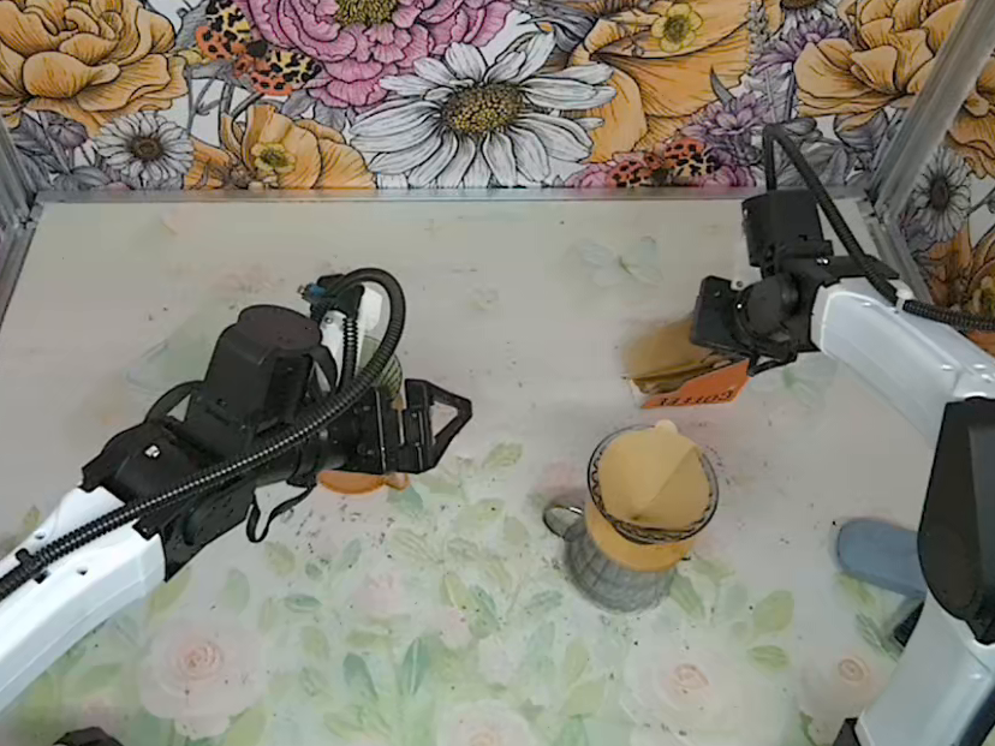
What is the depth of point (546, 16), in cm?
108.0
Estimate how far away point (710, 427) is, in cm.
101.1
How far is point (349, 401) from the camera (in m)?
0.531
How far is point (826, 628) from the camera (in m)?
0.873
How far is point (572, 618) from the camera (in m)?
0.878
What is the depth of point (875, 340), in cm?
63.7
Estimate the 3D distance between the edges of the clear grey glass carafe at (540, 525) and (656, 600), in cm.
12.7
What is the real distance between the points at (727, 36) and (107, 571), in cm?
93.1
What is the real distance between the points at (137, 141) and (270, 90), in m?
0.207
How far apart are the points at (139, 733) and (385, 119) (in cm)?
74.9
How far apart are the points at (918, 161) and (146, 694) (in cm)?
112.5
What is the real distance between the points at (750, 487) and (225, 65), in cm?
78.5
